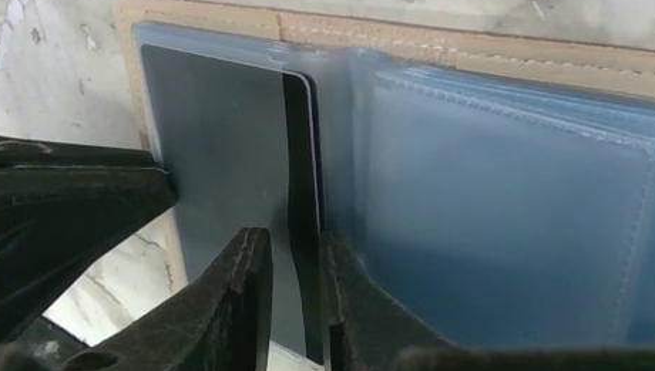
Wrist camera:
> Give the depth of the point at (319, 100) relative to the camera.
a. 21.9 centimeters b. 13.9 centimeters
b
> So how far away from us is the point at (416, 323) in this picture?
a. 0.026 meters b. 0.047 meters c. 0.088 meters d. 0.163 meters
c
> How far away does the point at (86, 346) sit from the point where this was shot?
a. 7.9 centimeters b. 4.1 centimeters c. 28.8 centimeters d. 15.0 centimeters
c
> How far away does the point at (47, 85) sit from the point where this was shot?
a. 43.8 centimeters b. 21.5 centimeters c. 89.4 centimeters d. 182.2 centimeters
b
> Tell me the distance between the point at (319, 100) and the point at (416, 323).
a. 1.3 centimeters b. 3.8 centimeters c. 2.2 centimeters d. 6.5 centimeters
d
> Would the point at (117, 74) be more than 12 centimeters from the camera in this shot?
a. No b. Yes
b
